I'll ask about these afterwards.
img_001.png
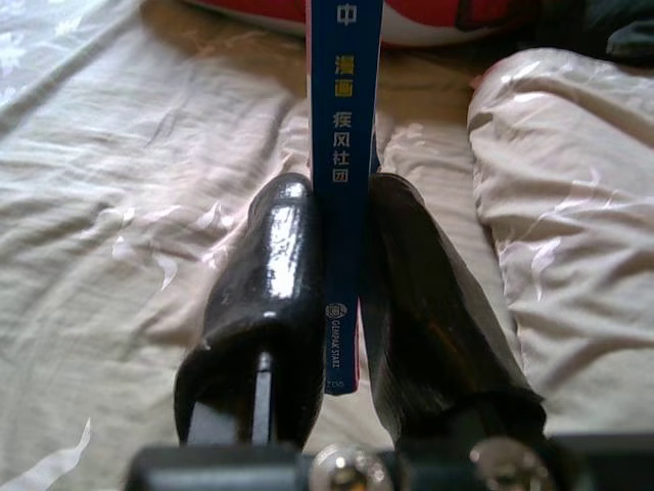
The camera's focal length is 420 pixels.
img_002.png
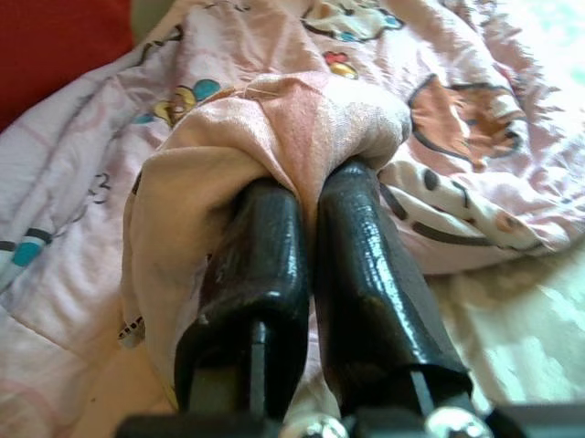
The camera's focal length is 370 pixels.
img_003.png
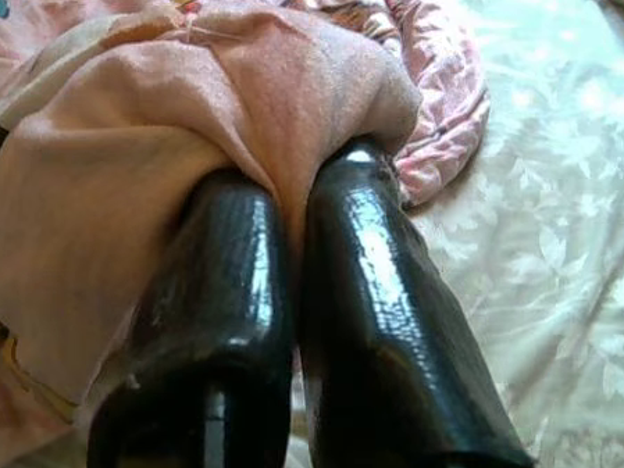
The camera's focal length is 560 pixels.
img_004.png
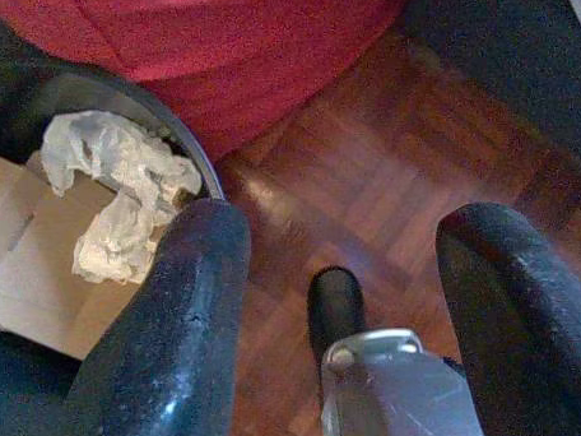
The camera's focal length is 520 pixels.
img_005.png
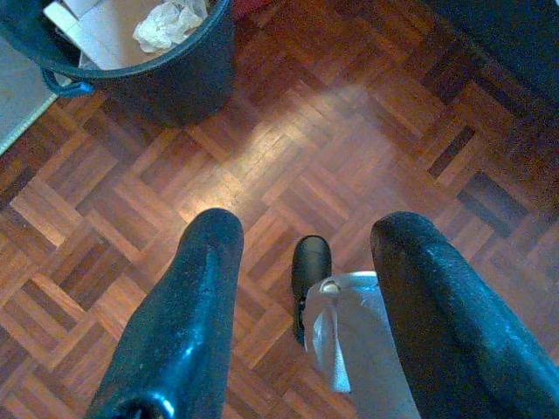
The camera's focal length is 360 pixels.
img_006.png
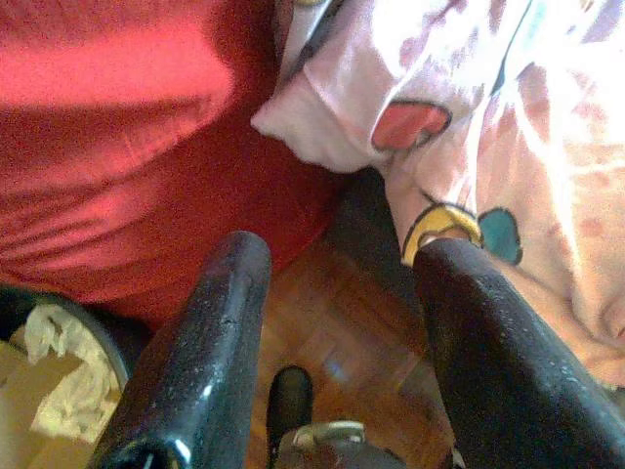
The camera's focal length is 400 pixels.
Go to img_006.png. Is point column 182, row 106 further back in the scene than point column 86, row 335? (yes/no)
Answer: no
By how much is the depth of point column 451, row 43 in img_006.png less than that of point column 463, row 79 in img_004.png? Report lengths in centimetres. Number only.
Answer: 41.0
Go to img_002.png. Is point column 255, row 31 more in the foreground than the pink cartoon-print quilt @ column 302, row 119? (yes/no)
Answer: no
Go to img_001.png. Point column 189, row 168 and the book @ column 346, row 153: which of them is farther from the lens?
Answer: point column 189, row 168
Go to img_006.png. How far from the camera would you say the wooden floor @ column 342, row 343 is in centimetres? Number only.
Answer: 66.3
